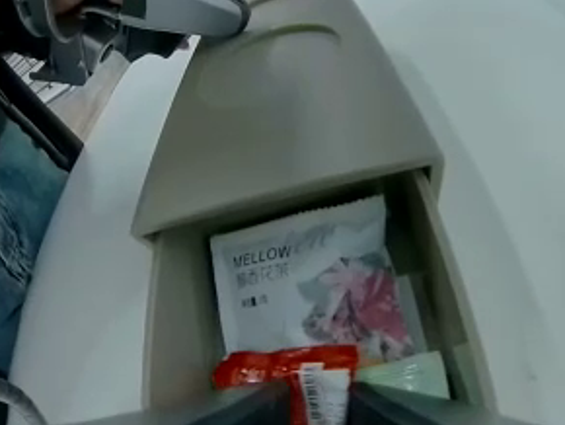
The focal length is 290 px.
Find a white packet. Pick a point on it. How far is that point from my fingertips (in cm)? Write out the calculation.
Where the fingertips would meet: pixel (306, 375), depth ≈ 10.7 cm
White packet: pixel (304, 293), depth ≈ 11.1 cm
Ahead = object depth − fingertip depth = 11.1 − 10.7 = 0.4 cm
Right of the fingertips ≈ -0.1 cm
Down from the fingertips ≈ -3.1 cm
Distance = √(ahead² + right² + down²) = √(0.4² + (-0.1)² + (-3.1)²) = 3.1 cm
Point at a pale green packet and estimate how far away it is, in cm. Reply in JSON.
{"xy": [412, 375], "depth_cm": 10.3}
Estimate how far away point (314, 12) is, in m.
0.164
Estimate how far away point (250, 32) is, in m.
0.169
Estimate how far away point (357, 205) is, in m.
0.115
